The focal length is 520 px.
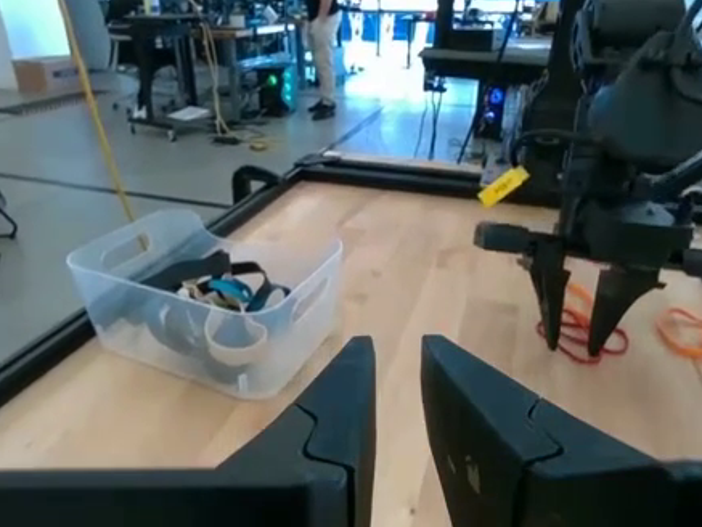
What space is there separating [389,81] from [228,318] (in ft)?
16.796

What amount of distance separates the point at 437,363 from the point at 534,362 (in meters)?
0.361

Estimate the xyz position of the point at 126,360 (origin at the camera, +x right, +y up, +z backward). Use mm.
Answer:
(-181, -78, -415)

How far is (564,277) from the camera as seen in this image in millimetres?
406

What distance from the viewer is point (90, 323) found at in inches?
17.41

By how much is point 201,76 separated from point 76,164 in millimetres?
1638

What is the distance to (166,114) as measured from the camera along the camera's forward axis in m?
4.557

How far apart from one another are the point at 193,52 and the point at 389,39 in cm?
179.3

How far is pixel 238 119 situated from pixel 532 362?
463.7 centimetres

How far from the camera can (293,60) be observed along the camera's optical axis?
5044 millimetres

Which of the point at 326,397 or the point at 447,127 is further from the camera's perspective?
the point at 447,127

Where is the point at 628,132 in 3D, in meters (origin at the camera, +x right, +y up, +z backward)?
(0.171, 0.081, -0.319)

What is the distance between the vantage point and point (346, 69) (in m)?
4.961

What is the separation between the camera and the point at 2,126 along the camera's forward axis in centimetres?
470.2

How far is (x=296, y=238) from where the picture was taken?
634 millimetres

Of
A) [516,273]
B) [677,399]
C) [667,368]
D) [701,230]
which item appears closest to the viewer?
[677,399]

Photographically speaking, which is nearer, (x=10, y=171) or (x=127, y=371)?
(x=127, y=371)

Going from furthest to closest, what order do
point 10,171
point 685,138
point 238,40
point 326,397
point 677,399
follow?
point 238,40, point 10,171, point 677,399, point 685,138, point 326,397

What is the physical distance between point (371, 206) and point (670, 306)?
14.98 inches

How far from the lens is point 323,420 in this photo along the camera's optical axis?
0.225 ft

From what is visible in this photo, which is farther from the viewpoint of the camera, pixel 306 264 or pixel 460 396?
pixel 306 264

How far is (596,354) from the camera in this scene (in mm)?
420

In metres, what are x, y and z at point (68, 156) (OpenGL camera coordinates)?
(-2.130, 0.804, -3.865)
